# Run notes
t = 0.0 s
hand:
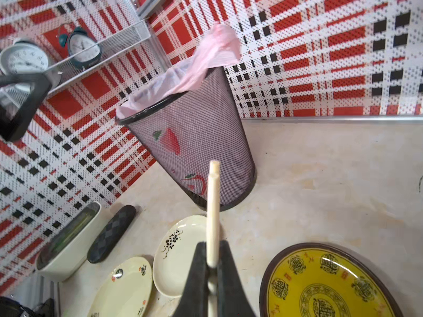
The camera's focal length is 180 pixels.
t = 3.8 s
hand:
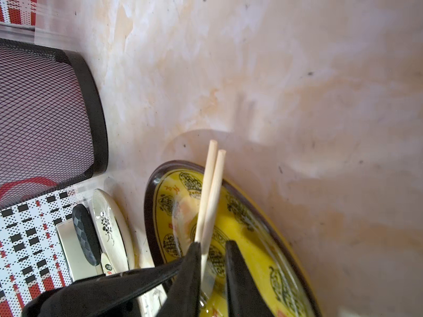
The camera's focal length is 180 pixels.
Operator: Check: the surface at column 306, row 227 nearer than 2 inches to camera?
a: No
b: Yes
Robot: a
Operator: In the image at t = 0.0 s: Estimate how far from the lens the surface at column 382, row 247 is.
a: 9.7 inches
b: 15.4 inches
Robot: a
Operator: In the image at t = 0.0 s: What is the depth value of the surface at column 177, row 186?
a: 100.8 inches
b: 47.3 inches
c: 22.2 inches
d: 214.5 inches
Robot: c
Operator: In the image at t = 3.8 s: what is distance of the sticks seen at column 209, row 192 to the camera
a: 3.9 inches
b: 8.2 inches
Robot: a
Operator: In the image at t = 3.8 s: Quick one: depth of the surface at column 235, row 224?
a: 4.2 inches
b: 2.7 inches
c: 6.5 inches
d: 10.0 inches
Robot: a
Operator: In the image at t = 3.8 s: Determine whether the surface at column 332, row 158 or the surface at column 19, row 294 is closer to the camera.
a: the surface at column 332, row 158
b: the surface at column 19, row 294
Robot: a
